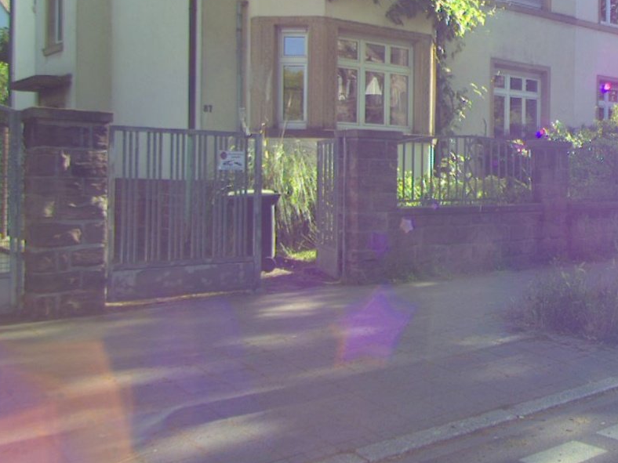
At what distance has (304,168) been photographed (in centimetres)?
1332

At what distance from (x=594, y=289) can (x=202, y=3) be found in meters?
8.53

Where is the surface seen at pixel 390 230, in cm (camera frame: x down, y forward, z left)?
(-1, 953, -101)

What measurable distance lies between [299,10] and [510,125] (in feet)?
21.9

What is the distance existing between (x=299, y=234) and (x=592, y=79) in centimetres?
1080

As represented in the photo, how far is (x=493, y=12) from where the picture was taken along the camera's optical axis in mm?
17107

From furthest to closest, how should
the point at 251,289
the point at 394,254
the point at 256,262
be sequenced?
the point at 256,262 > the point at 394,254 > the point at 251,289

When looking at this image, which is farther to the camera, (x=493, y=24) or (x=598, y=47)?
(x=598, y=47)

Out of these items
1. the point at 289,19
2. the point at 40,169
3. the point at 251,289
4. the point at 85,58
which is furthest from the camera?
the point at 85,58

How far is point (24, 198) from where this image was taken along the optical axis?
7.58 metres

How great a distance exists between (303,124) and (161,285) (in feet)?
19.8

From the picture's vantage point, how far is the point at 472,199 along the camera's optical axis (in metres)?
11.4

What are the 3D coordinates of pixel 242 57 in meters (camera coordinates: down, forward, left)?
(-2.93, 13.91, 1.11)

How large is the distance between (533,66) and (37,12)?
38.0 feet

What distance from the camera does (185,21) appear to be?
1399cm

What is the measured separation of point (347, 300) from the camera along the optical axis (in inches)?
320

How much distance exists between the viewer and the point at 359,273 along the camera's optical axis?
9.33 metres

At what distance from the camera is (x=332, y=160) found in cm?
978

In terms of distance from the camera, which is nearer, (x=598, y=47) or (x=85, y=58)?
(x=85, y=58)

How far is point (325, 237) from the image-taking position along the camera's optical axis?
10.2 meters

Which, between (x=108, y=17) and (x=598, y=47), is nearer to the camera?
(x=108, y=17)

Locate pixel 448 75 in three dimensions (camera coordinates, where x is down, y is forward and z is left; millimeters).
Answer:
(-3226, 16417, -2990)

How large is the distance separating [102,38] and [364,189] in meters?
9.71
